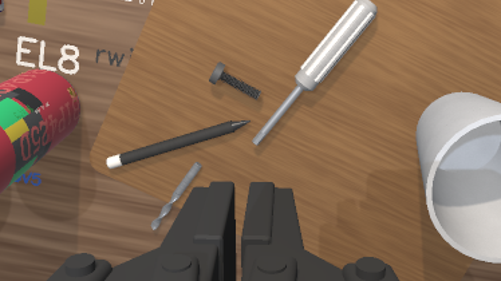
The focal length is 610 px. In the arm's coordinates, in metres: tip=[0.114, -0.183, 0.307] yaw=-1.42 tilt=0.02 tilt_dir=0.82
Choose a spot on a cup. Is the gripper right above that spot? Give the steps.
Cup: at (498, 178)
Going straight down, the gripper lands at: (279, 34)
Gap right in the image: about 0.143 m
Gap up in the image: about -0.091 m
Image right, in the arm's axes = (cos(yaw), sin(yaw)) = (cos(-1.42), sin(-1.42)) = (0.150, -0.989)
Image up, in the arm's axes = (-sin(yaw), cos(yaw)) = (0.989, 0.150)
Move = gap right * image right + gap up * image up = 0.143 * (0.150, -0.989) + (-0.091) * (0.989, 0.150) = (-0.069, -0.155) m
New position = tip + move = (0.114, -0.183) + (-0.069, -0.155) = (0.045, -0.338) m
Length of the move = sqrt((-0.069)^2 + (-0.155)^2) = 0.170 m
Lined up (within 0.02 m)? 0.170 >= 0.02, so no
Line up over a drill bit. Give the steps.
Drill bit: at (177, 193)
Going straight down, the gripper lands at: (279, 34)
Gap right in the image: about -0.073 m
Gap up in the image: about -0.111 m
Image right, in the arm's axes = (cos(yaw), sin(yaw)) = (cos(-1.42), sin(-1.42)) = (0.150, -0.989)
Image up, in the arm's axes = (-sin(yaw), cos(yaw)) = (0.989, 0.150)
Move = gap right * image right + gap up * image up = -0.073 * (0.150, -0.989) + (-0.111) * (0.989, 0.150) = (-0.121, 0.056) m
New position = tip + move = (0.114, -0.183) + (-0.121, 0.056) = (-0.007, -0.127) m
Length of the move = sqrt((-0.121)^2 + 0.056^2) = 0.133 m
Lined up to begin with (within 0.02 m)? 0.133 >= 0.02, so no
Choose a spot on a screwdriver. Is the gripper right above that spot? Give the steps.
Screwdriver: at (326, 55)
Going straight down, the gripper lands at: (279, 34)
Gap right in the image: about 0.031 m
Gap up in the image: about -0.011 m
Image right, in the arm's axes = (cos(yaw), sin(yaw)) = (cos(-1.42), sin(-1.42)) = (0.150, -0.989)
Image up, in the arm's axes = (-sin(yaw), cos(yaw)) = (0.989, 0.150)
Move = gap right * image right + gap up * image up = 0.031 * (0.150, -0.989) + (-0.011) * (0.989, 0.150) = (-0.006, -0.032) m
New position = tip + move = (0.114, -0.183) + (-0.006, -0.032) = (0.108, -0.215) m
Length of the move = sqrt((-0.006)^2 + (-0.032)^2) = 0.033 m
Lined up (within 0.02 m)? 0.033 >= 0.02, so no
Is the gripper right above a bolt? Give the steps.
Bolt: at (233, 82)
Going straight down, the gripper lands at: (279, 34)
Gap right in the image: about -0.030 m
Gap up in the image: about -0.030 m
Image right, in the arm's axes = (cos(yaw), sin(yaw)) = (cos(-1.42), sin(-1.42)) = (0.150, -0.989)
Image up, in the arm's axes = (-sin(yaw), cos(yaw)) = (0.989, 0.150)
Move = gap right * image right + gap up * image up = -0.030 * (0.150, -0.989) + (-0.030) * (0.989, 0.150) = (-0.034, 0.025) m
New position = tip + move = (0.114, -0.183) + (-0.034, 0.025) = (0.080, -0.158) m
Length of the move = sqrt((-0.034)^2 + 0.025^2) = 0.042 m
Lined up (within 0.02 m)? 0.042 >= 0.02, so no
